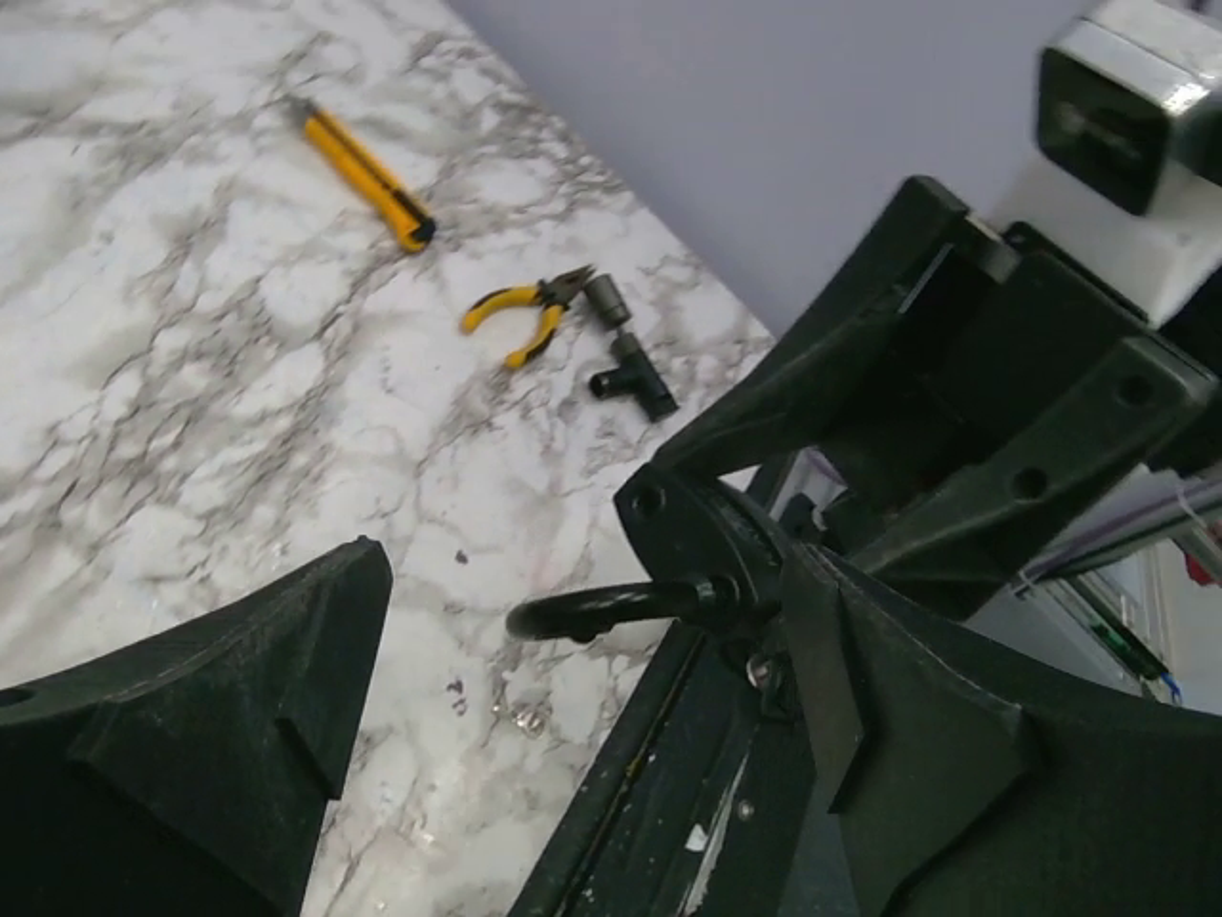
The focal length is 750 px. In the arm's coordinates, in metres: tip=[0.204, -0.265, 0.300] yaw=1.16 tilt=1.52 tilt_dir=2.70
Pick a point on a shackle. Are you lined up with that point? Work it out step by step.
Shackle: pixel (611, 606)
Going straight down, the gripper lands at: (282, 820)
Offset right in the image ≈ 0.023 m
Offset up in the image ≈ 0.007 m
Image right, in the arm's axes = (cos(yaw), sin(yaw)) = (cos(1.16), sin(1.16)) = (0.399, 0.917)
Image up, in the arm's axes = (-sin(yaw), cos(yaw)) = (-0.917, 0.399)
Move = offset right × image right + offset up × image up = 0.023 × (0.399, 0.917) + 0.007 × (-0.917, 0.399) = (0.003, 0.024) m
Target = tip + move = (0.204, -0.265) + (0.003, 0.024) = (0.207, -0.241) m
Distance to move = √(0.003² + 0.024²) = 0.024 m
Lined up (within 0.02 m)? 0.024 ≥ 0.02, so no
